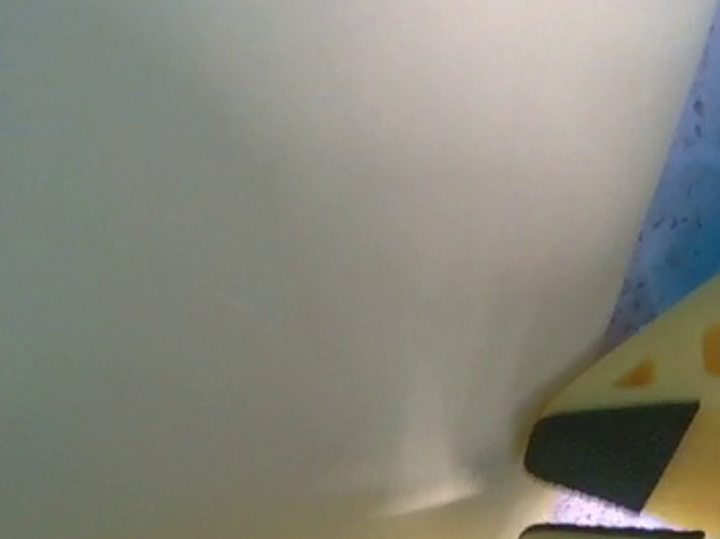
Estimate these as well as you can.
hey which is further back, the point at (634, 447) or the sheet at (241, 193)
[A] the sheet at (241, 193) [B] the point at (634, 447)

[B]

